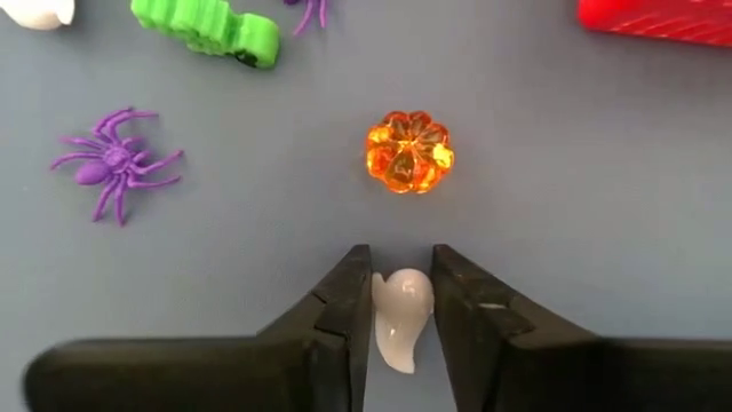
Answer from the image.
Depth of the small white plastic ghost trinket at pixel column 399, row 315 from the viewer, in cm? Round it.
10cm
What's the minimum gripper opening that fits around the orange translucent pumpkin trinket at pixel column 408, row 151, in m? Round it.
0.02m
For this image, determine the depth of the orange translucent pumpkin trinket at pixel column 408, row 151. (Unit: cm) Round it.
10cm
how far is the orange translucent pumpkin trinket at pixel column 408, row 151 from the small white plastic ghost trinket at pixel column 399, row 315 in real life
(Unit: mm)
43mm
